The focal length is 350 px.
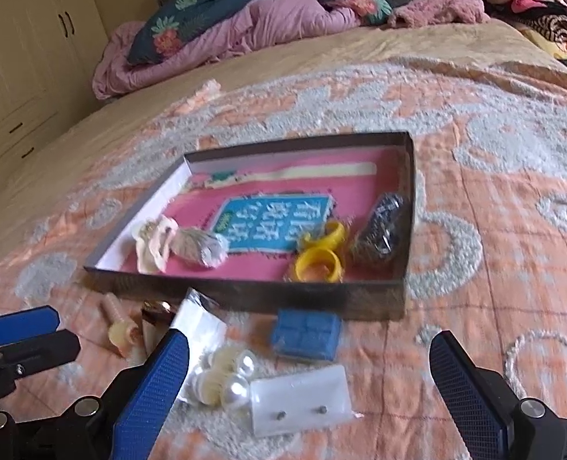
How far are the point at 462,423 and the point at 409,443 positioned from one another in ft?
0.34

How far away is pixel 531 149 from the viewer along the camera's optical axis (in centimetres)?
34.1

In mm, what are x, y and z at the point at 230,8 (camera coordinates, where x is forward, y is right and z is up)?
(1389, -263, 1030)

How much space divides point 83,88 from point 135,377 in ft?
9.71

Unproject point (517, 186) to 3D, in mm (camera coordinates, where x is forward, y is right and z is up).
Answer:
(290, 229, 45)

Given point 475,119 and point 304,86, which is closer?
point 475,119

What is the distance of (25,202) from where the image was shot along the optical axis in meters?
0.74

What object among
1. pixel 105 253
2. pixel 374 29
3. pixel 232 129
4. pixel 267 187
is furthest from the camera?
pixel 374 29

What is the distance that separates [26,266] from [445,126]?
0.66 meters

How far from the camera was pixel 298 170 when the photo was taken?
41.6 cm

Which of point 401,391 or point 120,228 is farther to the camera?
point 120,228

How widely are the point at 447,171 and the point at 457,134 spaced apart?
0.343 feet

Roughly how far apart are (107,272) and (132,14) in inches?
112.66

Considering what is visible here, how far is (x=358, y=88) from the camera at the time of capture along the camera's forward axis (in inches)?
24.75

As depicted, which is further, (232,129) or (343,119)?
(232,129)

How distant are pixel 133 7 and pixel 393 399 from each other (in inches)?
120.38

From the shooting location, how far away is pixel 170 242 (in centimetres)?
34.9

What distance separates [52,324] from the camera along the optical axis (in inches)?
7.57

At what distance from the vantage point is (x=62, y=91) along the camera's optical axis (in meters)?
2.12

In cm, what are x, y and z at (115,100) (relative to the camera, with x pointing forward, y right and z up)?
(156.5, -86.1, 66.2)

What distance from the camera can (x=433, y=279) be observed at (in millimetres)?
241

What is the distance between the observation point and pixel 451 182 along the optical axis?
325 millimetres

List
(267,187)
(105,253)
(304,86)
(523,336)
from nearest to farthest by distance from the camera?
(523,336) < (105,253) < (267,187) < (304,86)
